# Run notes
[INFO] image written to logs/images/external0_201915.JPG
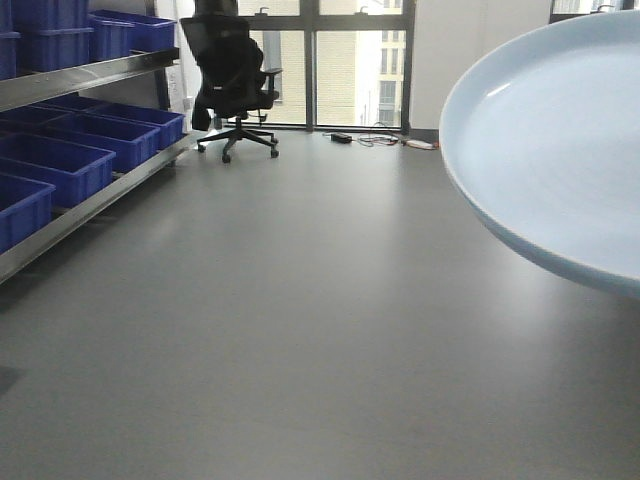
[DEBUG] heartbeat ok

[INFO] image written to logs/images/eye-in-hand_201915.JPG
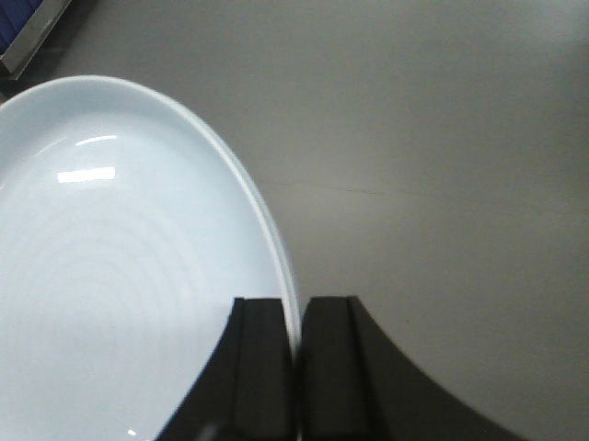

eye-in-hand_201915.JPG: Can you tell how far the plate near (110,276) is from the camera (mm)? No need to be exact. Approximately 158mm.
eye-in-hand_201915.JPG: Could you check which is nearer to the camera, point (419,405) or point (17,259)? Point (419,405) is nearer.
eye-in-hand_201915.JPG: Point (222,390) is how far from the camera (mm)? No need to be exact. Approximately 80mm.
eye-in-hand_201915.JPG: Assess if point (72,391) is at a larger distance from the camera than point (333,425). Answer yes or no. yes
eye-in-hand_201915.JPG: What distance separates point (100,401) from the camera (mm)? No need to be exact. Point (100,401) sits about 150mm away.
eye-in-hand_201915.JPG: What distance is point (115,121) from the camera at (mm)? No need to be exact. Around 161mm.
